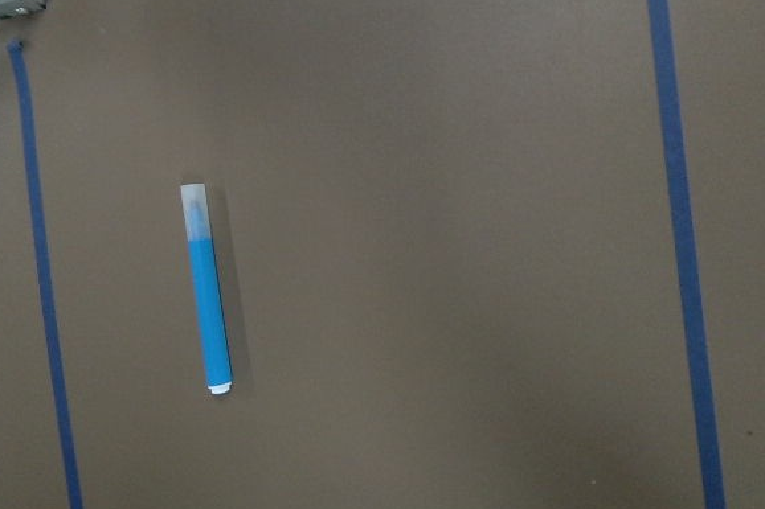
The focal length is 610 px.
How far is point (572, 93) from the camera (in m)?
0.342
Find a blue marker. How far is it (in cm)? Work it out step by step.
Pixel: (208, 294)
Opposite edges: (191, 183), (221, 394)
Apparent size = √((221 - 191)² + (394 - 183)²) = 213 px
Physical size ≈ 13.3 cm
Distance from the camera = focal length × physical size / apparent size = 610 × 13.3 / 213 = 38.1 cm
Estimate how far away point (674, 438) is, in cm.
33.4
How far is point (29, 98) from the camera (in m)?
0.420
